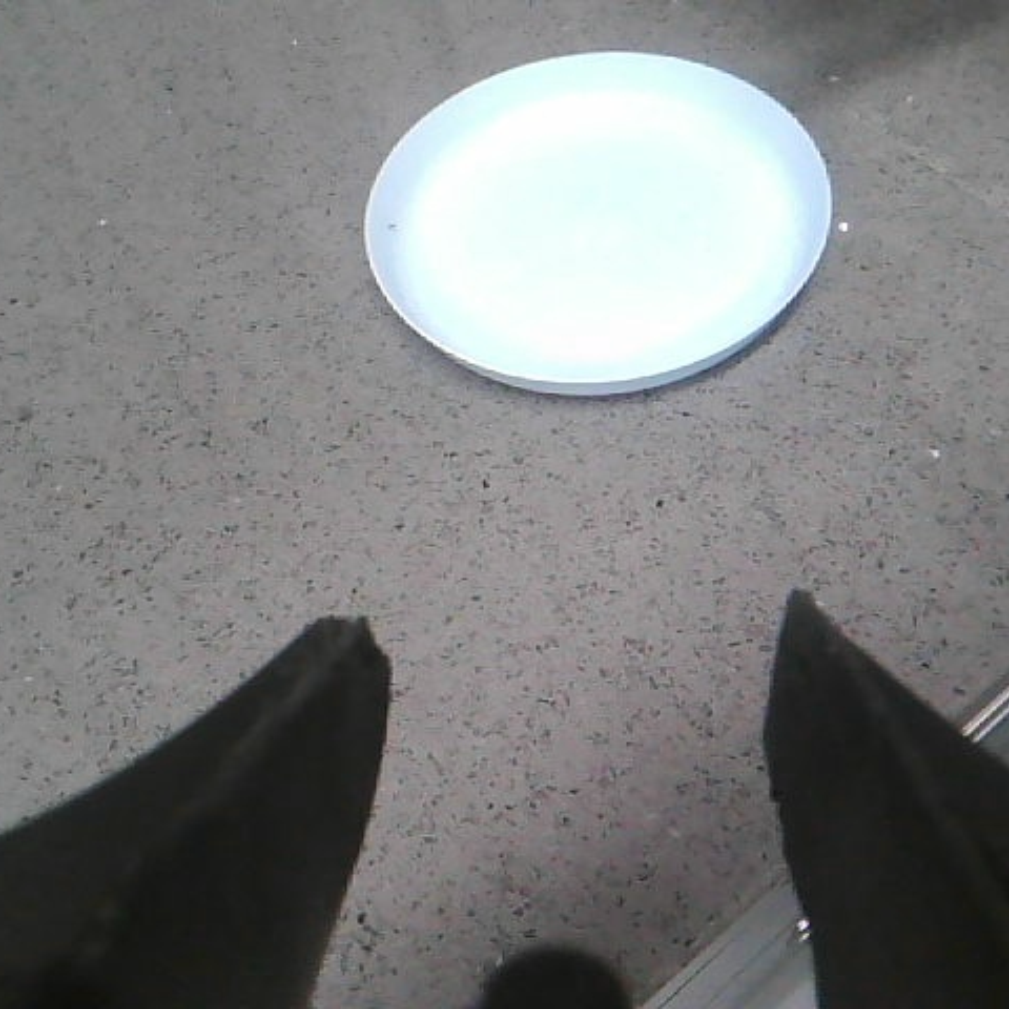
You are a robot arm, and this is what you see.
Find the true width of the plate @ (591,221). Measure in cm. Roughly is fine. about 18 cm
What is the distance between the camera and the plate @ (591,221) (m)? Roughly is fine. about 0.43 m
